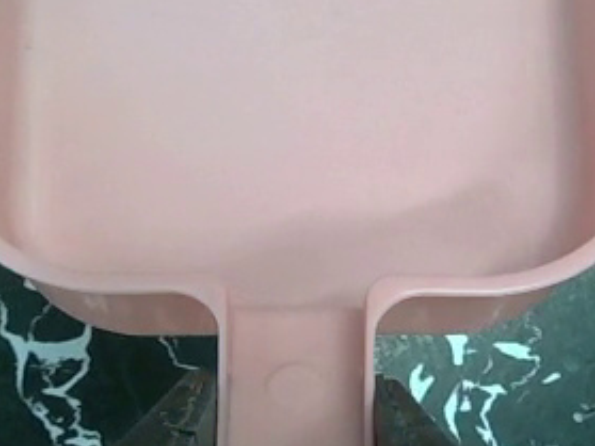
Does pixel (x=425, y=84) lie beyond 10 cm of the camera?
Yes.
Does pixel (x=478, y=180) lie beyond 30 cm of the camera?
No.
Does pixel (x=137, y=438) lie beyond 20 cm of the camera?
No.
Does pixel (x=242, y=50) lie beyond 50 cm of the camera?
No.
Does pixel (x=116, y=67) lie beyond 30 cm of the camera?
No.
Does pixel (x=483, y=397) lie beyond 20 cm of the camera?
Yes.
